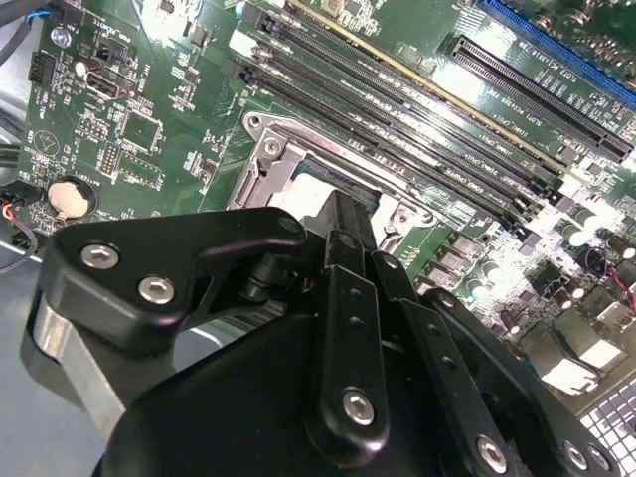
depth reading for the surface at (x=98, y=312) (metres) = 0.07
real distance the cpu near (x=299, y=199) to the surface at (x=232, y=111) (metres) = 0.05
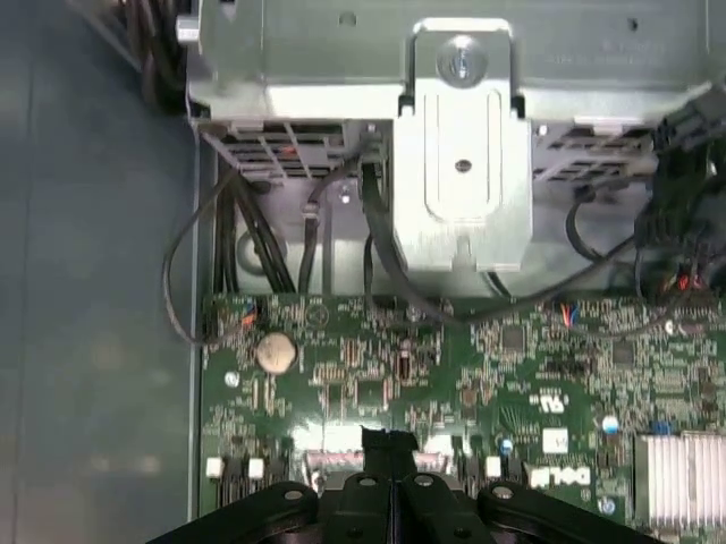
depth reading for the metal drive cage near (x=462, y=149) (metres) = 0.16
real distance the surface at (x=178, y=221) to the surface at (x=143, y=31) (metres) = 0.09
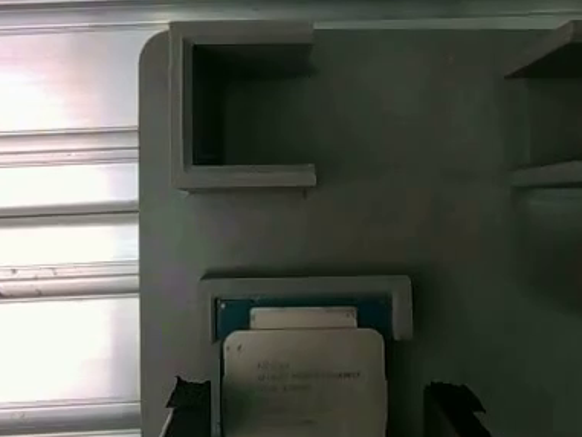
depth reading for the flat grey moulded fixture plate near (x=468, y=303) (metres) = 0.18
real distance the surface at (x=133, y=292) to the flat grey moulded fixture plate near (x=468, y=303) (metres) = 0.10
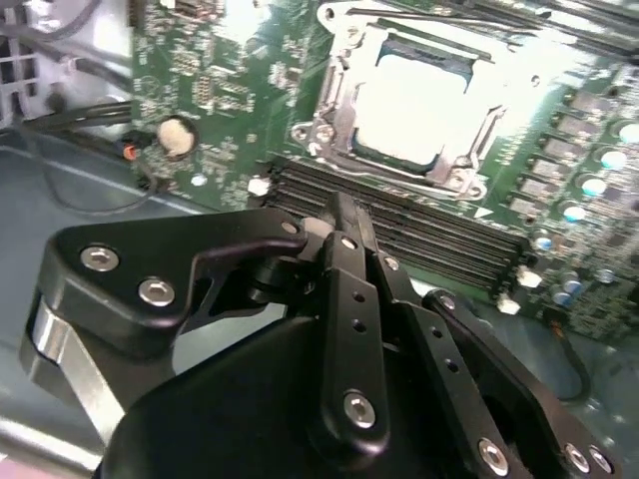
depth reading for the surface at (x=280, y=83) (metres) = 0.20
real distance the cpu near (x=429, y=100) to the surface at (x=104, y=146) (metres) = 0.20
